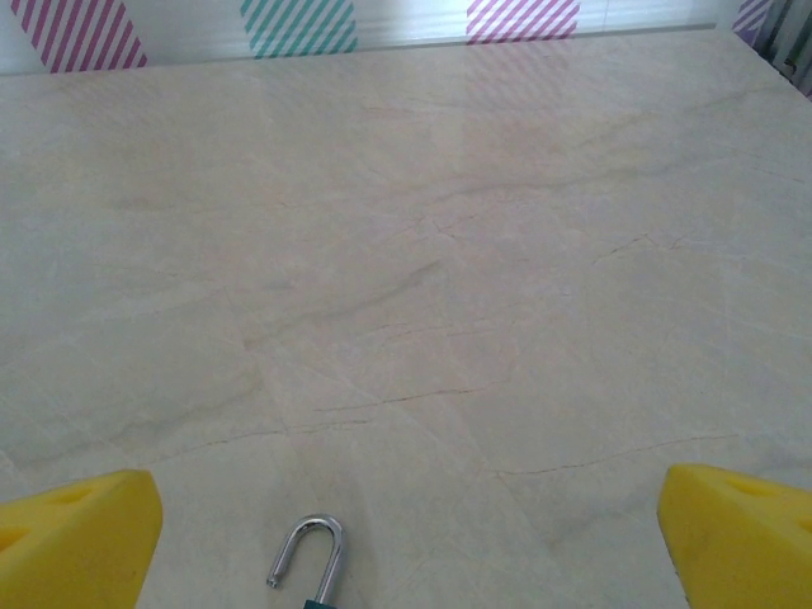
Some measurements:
| lateral correction for the padlock at (320, 520) | left |
| Image-frame vertical shift to point the fingers at the padlock at (320, 520) | down |
| remaining fingertip advance to the padlock at (320, 520) (mm) | 44 |
